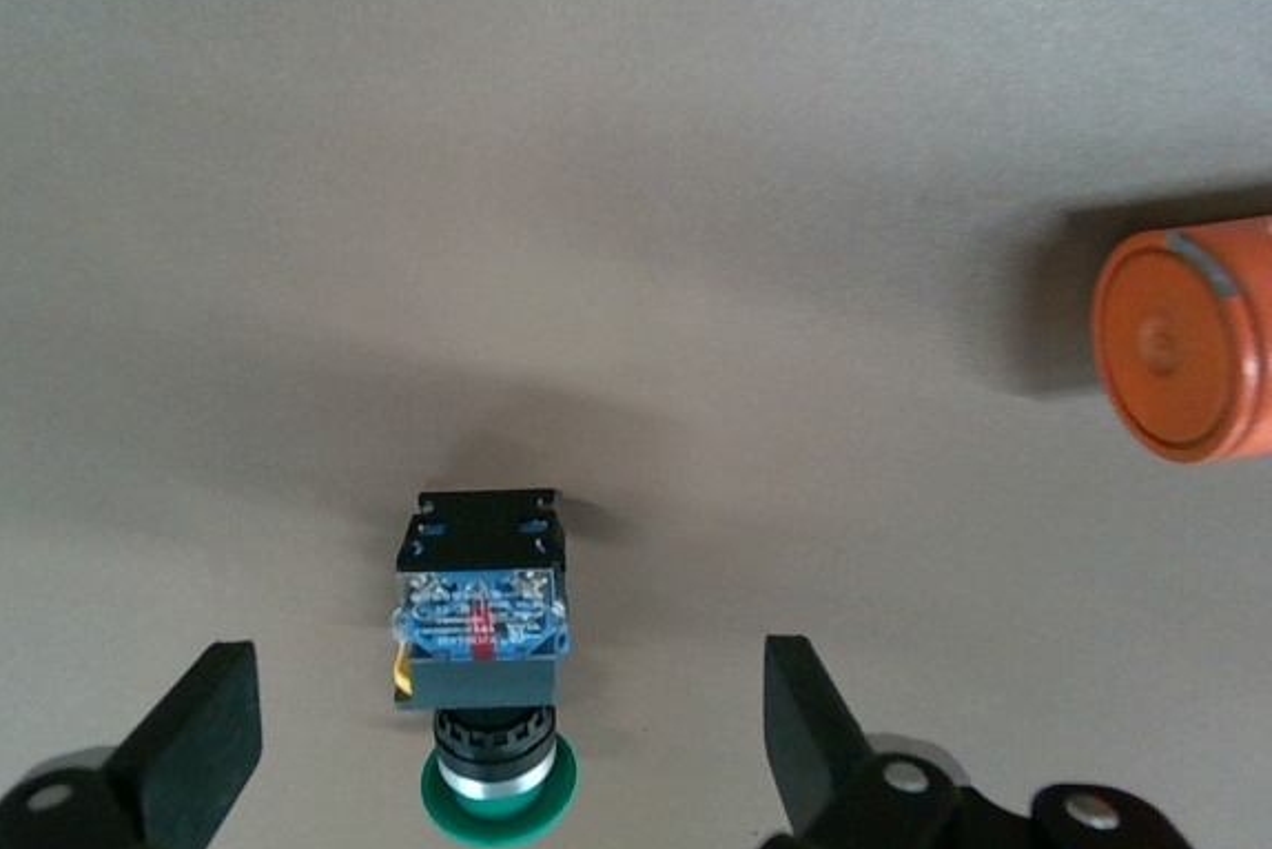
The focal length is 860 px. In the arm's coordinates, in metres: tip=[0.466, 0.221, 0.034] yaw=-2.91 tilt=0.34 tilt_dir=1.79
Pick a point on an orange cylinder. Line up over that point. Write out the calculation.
Orange cylinder: at (1180, 324)
Going straight down, the gripper lands at: (520, 597)
Gap right in the image ≈ 0.126 m
Gap up in the image ≈ 0.058 m
Image right, in the arm's axes = (cos(yaw), sin(yaw)) = (cos(-2.91), sin(-2.91)) = (-0.973, -0.230)
Image up, in the arm's axes = (-sin(yaw), cos(yaw)) = (0.230, -0.973)
Move = gap right × image right + gap up × image up = 0.126 × (-0.973, -0.230) + 0.058 × (0.230, -0.973) = (-0.109, -0.085) m
Goal = tip + move = (0.466, 0.221) + (-0.109, -0.085) = (0.357, 0.136) m
Distance to move = √((-0.109)² + (-0.085)²) = 0.138 m
Already lined up (within 0.02 m)? 0.138 ≥ 0.02, so no
